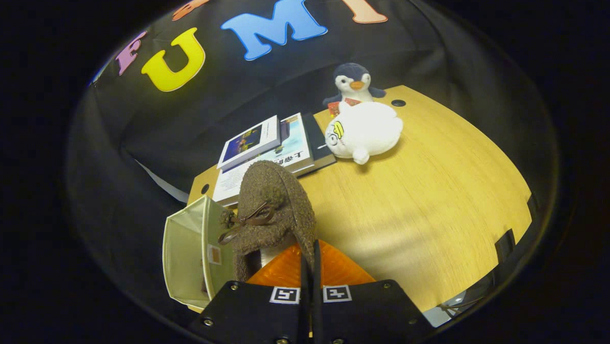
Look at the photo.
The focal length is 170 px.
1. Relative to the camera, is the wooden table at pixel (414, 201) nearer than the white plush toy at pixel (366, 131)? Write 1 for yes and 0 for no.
1
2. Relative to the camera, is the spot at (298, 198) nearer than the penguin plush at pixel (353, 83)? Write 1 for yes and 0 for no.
1
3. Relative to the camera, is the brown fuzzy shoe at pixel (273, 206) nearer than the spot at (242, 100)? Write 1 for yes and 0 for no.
1
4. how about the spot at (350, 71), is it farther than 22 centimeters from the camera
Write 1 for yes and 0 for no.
1
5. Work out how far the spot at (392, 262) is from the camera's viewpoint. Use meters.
0.224
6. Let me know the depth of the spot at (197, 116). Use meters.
0.543
